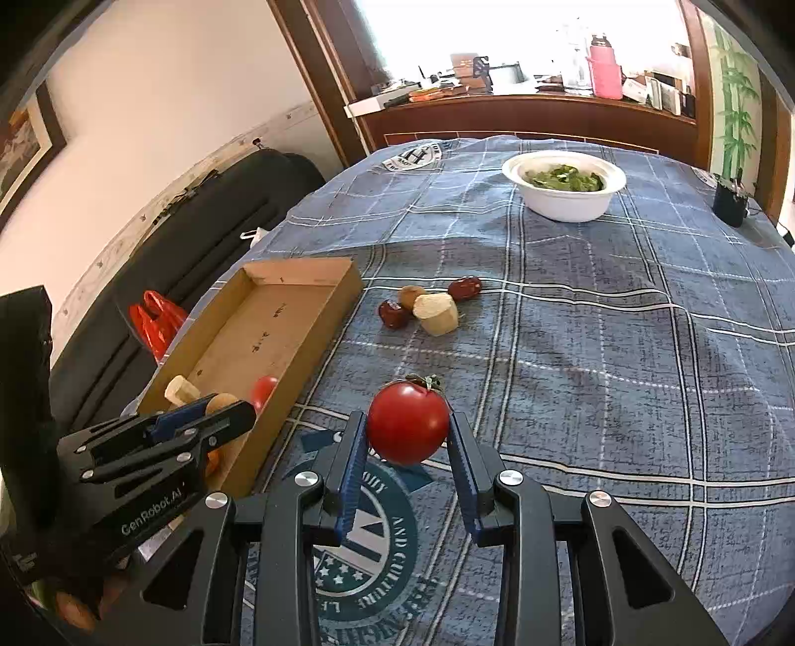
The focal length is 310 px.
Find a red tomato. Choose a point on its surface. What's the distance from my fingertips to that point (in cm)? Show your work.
Where the fingertips would meet: at (407, 426), depth ≈ 12.9 cm
Red tomato: at (409, 423), depth ≈ 10.7 cm
Ahead = object depth - fingertip depth = 10.7 - 12.9 = -2.2 cm
Right of the fingertips ≈ 0.0 cm
Down from the fingertips ≈ -0.8 cm
Distance = √(ahead² + right² + down²) = √((-2.2)² + 0.0² + (-0.8)²) = 2.3 cm
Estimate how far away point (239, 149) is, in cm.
110.6
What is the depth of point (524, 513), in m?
0.06
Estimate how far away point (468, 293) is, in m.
0.26
